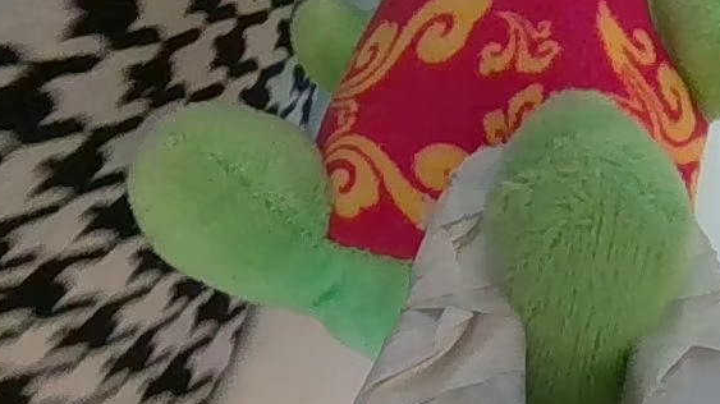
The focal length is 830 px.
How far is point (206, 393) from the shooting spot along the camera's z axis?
9.21 inches

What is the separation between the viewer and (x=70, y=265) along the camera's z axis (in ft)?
0.55

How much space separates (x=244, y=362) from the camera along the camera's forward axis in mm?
245

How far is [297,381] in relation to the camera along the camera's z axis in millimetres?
239

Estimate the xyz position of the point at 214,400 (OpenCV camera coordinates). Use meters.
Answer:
(-0.040, 0.056, 0.241)

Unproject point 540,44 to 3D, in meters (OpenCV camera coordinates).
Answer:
(0.029, -0.026, 0.133)

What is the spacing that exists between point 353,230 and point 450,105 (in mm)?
27

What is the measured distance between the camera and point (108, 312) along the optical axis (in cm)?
18.2

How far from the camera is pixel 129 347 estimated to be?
194 mm

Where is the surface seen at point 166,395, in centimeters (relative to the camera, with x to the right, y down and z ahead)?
(-4.7, 4.8, 21.5)

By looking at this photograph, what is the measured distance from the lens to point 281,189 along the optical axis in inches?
5.49

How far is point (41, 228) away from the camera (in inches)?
6.14

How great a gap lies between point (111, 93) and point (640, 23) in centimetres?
9.3

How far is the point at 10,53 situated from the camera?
133 millimetres
